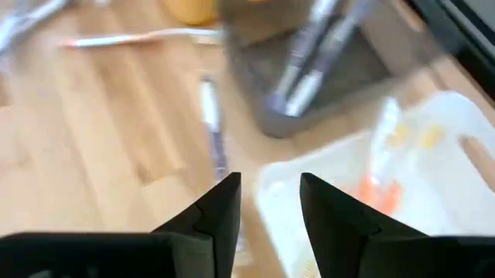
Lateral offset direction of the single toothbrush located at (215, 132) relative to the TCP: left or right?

Left

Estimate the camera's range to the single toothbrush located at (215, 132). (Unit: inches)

About 10.3 inches

